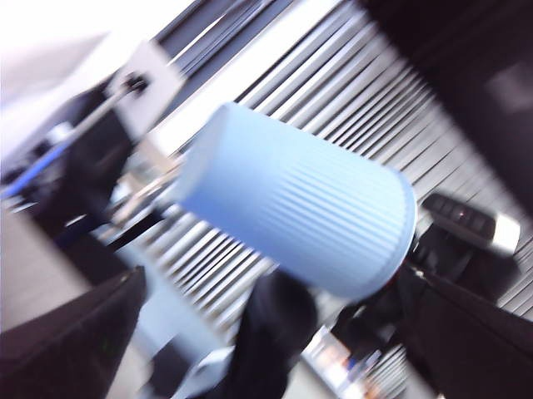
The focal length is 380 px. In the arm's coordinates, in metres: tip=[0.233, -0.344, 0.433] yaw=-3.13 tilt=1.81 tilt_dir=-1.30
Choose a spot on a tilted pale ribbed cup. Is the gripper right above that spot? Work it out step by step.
Tilted pale ribbed cup: at (291, 200)
Spot straight below the gripper: below the image
Offset right in the image ≈ -0.012 m
Offset up in the image ≈ 0.050 m
Image right, in the arm's axes = (cos(yaw), sin(yaw)) = (cos(-3.13), sin(-3.13)) = (-1.000, -0.012)
Image up, in the arm's axes = (-sin(yaw), cos(yaw)) = (0.012, -1.000)
Move = offset right * image right + offset up * image up = -0.012 * (-1.000, -0.012) + 0.050 * (0.012, -1.000) = (0.013, -0.050) m
Target = tip + move = (0.233, -0.344) + (0.013, -0.050) = (0.246, -0.394) m
Length of the move = sqrt(0.013^2 + (-0.050)^2) = 0.052 m
Lined up (within 0.02 m)? 0.052 >= 0.02, so no
